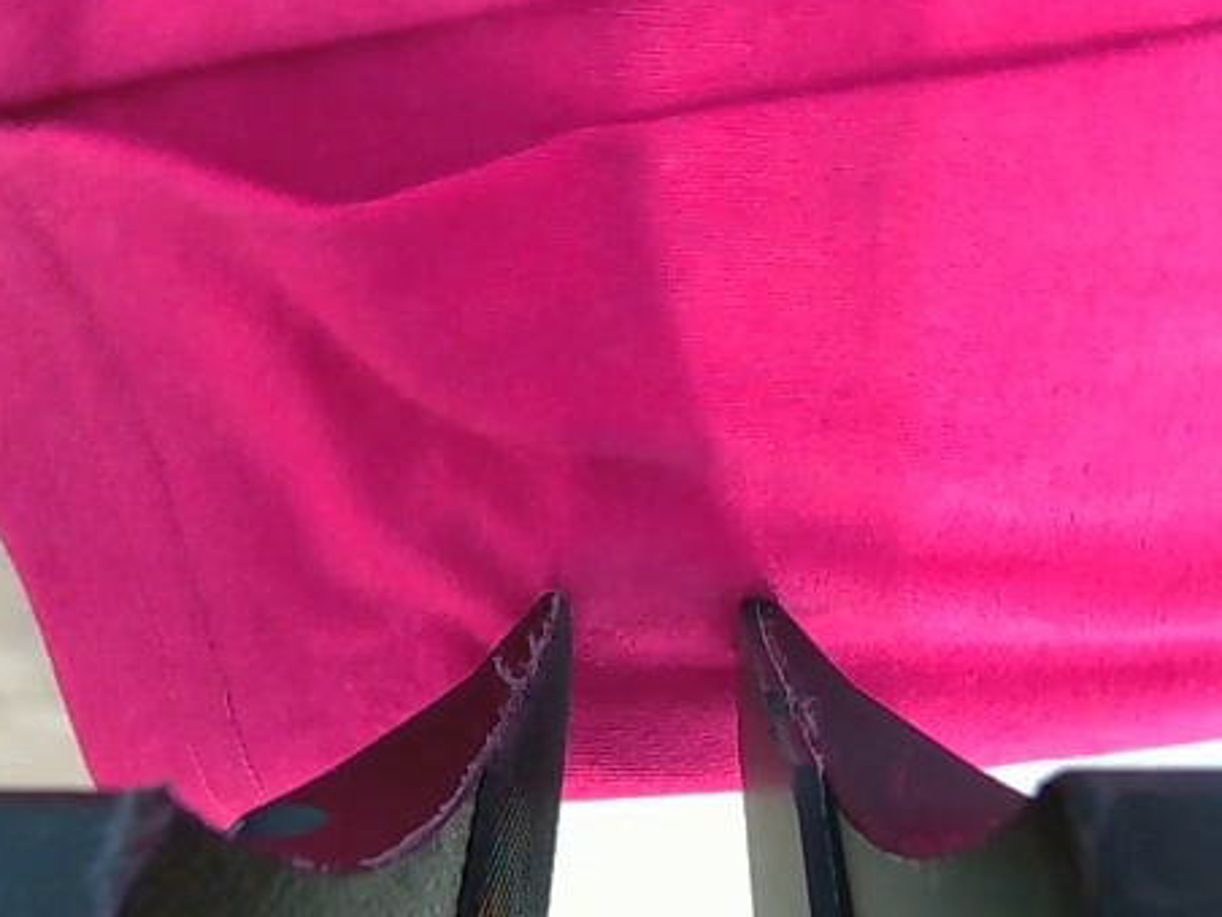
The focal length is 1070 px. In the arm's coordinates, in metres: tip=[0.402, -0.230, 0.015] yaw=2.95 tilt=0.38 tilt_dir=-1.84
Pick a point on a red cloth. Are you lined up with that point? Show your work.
Red cloth: pixel (990, 247)
Where the gripper would land: (660, 620)
Gap right in the image ≈ 0.039 m
Gap up in the image ≈ 0.053 m
Image right, in the arm's axes = (cos(yaw), sin(yaw)) = (cos(2.95), sin(2.95)) = (-0.982, 0.190)
Image up, in the arm's axes = (-sin(yaw), cos(yaw)) = (-0.190, -0.982)
Move = gap right · image right + gap up · image up = 0.039 · (-0.982, 0.190) + 0.053 · (-0.190, -0.982) = (-0.048, -0.045) m
New position = tip + move = (0.402, -0.230) + (-0.048, -0.045) = (0.354, -0.275) m
Distance to move = √((-0.048)² + (-0.045)²) = 0.066 m
Lined up (within 0.02 m)? 0.066 ≥ 0.02, so no
